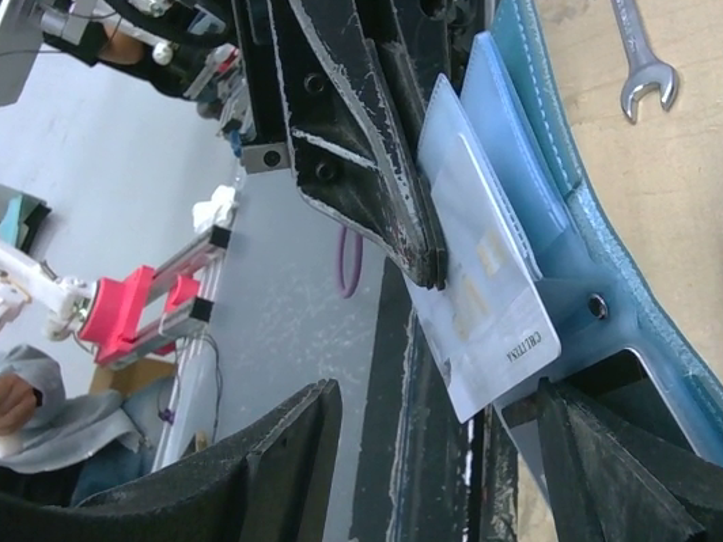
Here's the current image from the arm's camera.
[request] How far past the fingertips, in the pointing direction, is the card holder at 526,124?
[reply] Approx. 1.2 inches.
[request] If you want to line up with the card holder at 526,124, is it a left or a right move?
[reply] Going by the photo, right.
